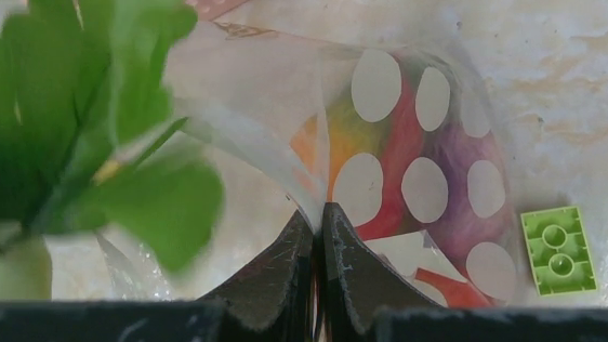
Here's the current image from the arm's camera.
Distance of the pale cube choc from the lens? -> I don't see any pale cube choc in this image.
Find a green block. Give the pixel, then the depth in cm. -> (556, 250), 26.5 centimeters
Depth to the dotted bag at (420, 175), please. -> 16.1 centimeters.
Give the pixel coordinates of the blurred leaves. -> (90, 121)
